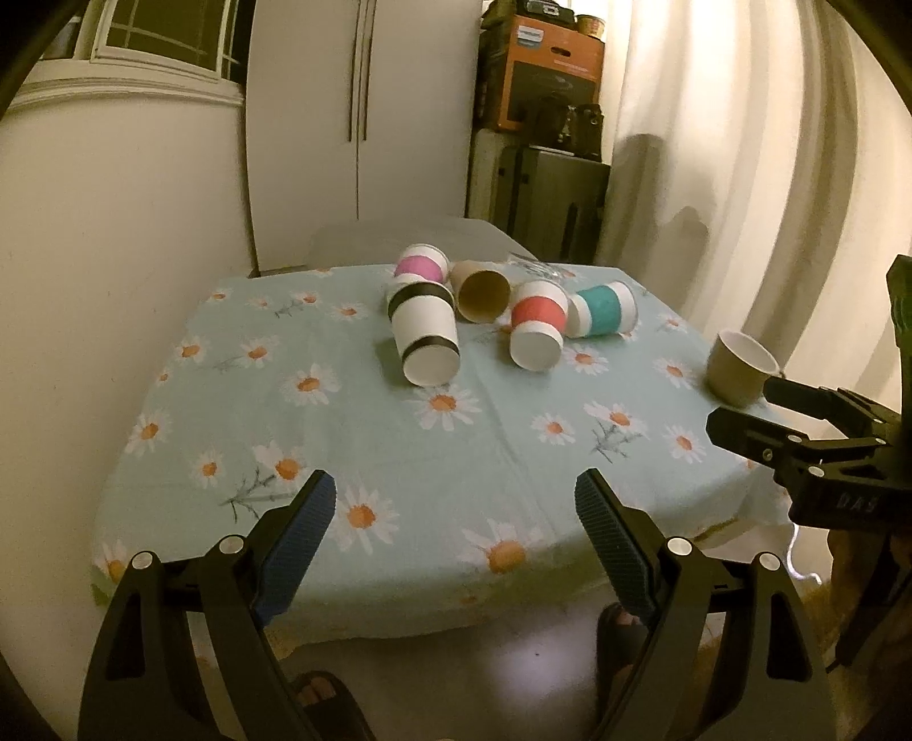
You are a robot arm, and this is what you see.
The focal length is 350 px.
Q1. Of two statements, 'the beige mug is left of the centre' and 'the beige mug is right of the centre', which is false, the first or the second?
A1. The first

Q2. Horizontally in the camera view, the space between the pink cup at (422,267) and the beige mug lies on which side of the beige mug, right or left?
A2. Left

